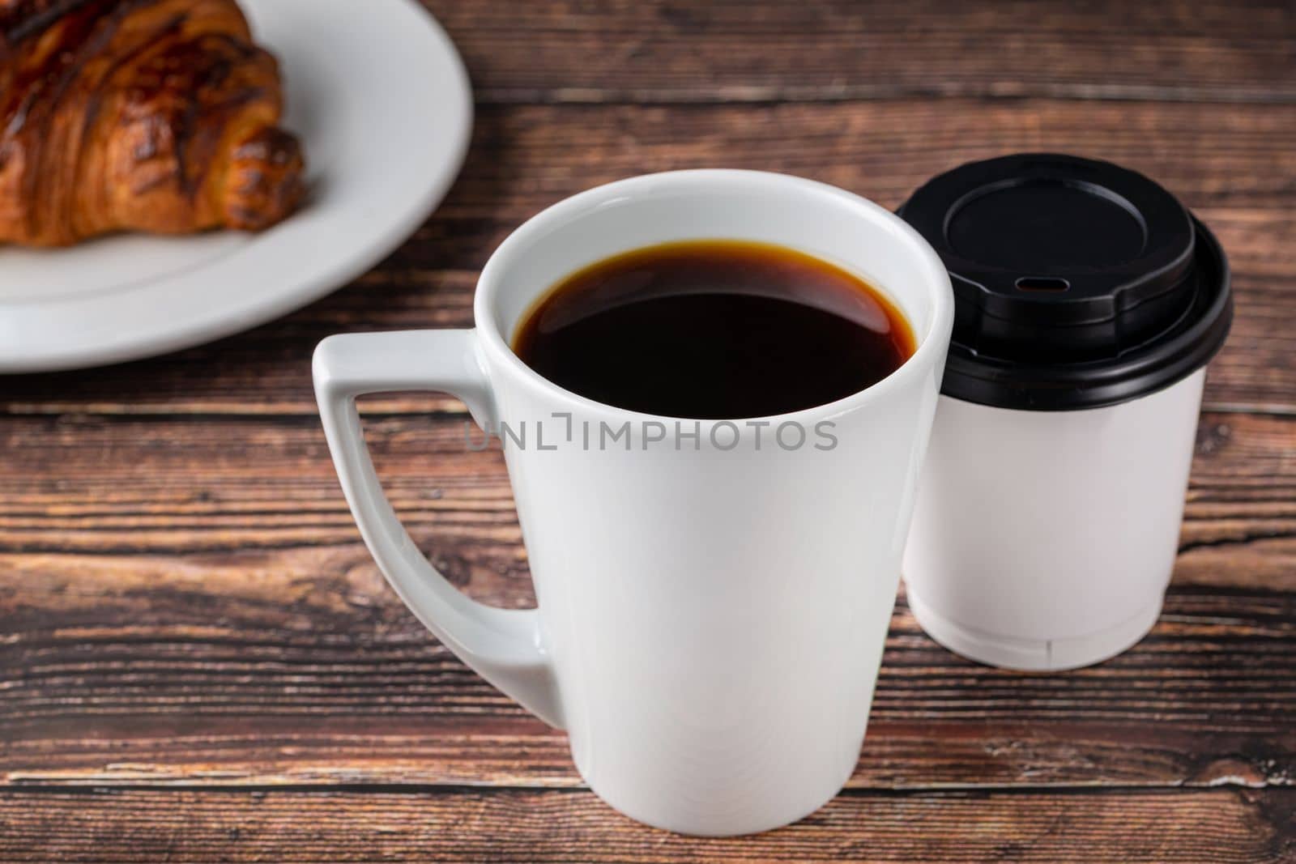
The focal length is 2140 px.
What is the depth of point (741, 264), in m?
0.415
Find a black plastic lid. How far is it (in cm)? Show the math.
Location: (1071, 281)
Endpoints: (900, 214), (1226, 336)
Span in the image = √((1226 - 900)² + (336 - 214)²) = 348 px
Actual span ≈ 6.9 cm
Distance = focal length × actual span / span in the image = 2140 × 6.9 / 348 = 42.4 cm
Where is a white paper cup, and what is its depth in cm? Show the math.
Location: (1062, 408)
Endpoints: (1030, 669), (1085, 159)
Span in the image = √((1085 - 1030)² + (669 - 159)²) = 513 px
Actual span ≈ 10.4 cm
Distance = focal length × actual span / span in the image = 2140 × 10.4 / 513 = 43.4 cm
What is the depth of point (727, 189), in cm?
40.8
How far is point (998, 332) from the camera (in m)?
0.418
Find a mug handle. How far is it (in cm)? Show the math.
Location: (380, 525)
Endpoints: (360, 334), (559, 727)
Span in the image = √((559 - 360)² + (727 - 334)²) = 441 px
Actual span ≈ 8.3 cm
Distance = focal length × actual span / span in the image = 2140 × 8.3 / 441 = 40.3 cm
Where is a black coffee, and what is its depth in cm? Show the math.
Location: (716, 333)
Endpoints: (517, 333), (910, 333)
Span in the image = 910 - 517 = 393 px
Actual span ≈ 7.4 cm
Distance = focal length × actual span / span in the image = 2140 × 7.4 / 393 = 40.3 cm
